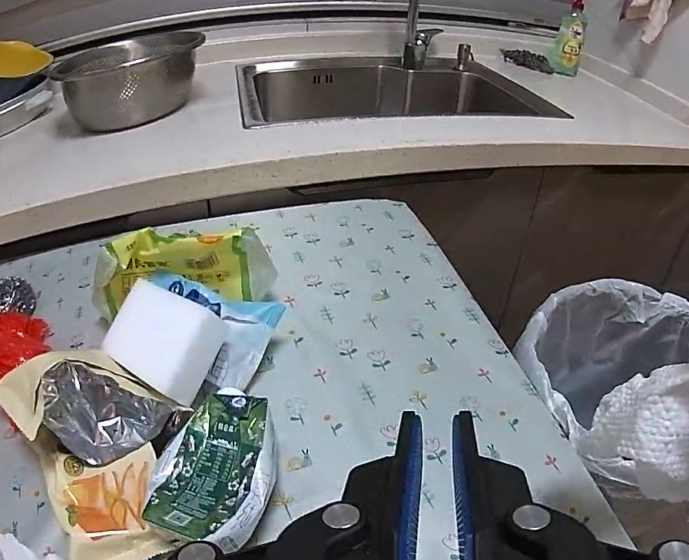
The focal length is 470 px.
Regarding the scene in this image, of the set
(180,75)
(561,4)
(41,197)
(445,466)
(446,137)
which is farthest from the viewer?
(561,4)

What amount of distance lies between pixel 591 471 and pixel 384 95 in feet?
3.078

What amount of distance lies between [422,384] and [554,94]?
0.791 m

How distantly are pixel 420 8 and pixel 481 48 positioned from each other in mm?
197

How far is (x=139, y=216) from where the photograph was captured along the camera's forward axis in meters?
0.563

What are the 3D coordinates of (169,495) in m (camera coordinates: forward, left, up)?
(0.262, 0.116, -0.131)

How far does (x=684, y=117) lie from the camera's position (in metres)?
0.848

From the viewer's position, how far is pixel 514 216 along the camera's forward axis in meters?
0.740

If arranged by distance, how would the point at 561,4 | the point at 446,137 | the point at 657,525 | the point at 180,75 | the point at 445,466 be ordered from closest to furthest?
the point at 445,466 < the point at 446,137 < the point at 180,75 < the point at 657,525 < the point at 561,4

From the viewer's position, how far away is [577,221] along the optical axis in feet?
2.576

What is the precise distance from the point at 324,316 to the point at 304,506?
190 mm

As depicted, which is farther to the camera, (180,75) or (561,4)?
(561,4)

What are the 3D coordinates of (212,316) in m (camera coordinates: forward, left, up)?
(0.331, 0.096, -0.025)

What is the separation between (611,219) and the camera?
2.652 feet

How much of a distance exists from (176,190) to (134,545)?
411mm

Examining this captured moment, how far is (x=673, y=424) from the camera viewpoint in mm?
159

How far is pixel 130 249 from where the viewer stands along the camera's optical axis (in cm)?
39.3

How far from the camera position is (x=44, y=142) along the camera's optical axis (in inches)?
26.24

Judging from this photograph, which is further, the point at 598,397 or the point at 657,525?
the point at 657,525

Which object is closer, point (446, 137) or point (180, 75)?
point (446, 137)

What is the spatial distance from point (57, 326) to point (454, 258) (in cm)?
59.4

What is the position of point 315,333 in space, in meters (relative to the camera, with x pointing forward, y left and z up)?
(0.426, 0.027, -0.048)

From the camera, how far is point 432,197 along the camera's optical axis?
0.670 meters
